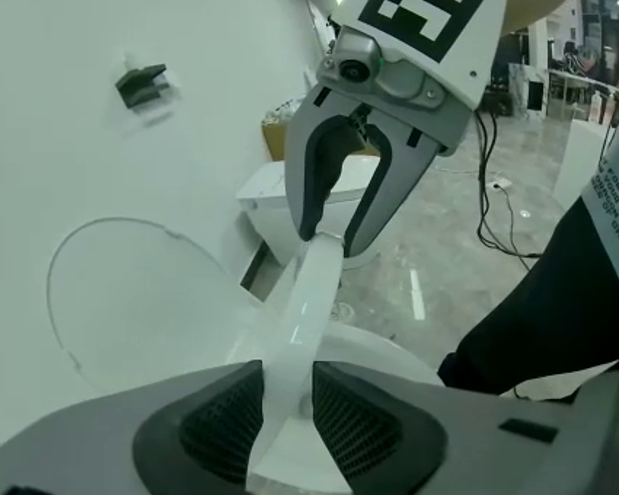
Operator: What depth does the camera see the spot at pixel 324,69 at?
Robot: 5.1 inches
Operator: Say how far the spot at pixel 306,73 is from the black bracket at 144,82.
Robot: 98.6 inches
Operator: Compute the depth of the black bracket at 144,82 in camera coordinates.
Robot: 20.6 inches
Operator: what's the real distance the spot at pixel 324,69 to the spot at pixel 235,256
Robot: 42.0 inches
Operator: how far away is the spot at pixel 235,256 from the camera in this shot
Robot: 43.4 inches
